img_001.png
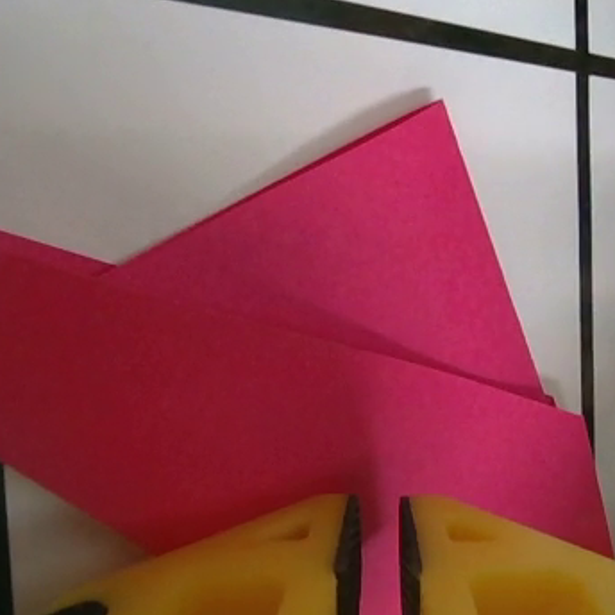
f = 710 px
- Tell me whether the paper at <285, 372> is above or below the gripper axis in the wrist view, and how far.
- Up: 0.02 m.
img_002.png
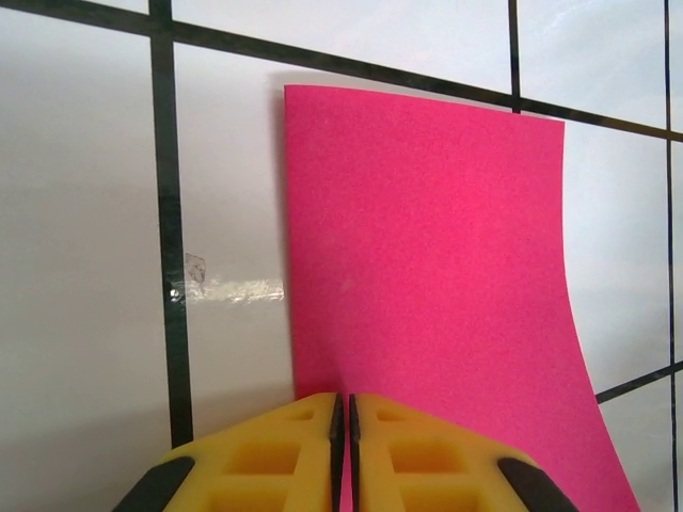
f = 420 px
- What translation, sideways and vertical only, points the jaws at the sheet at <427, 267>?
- Right: 0.02 m, up: 0.02 m.
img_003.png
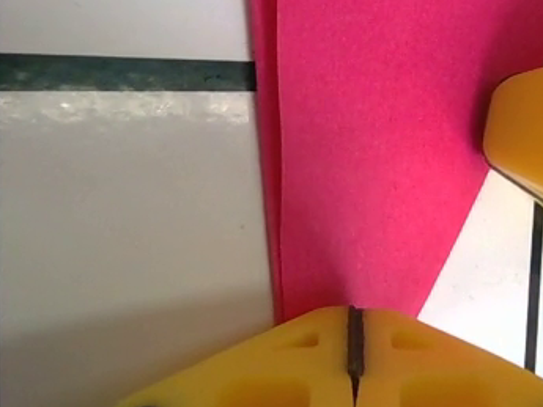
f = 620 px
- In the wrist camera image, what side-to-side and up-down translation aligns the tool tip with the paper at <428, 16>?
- Right: 0.01 m, up: 0.04 m.
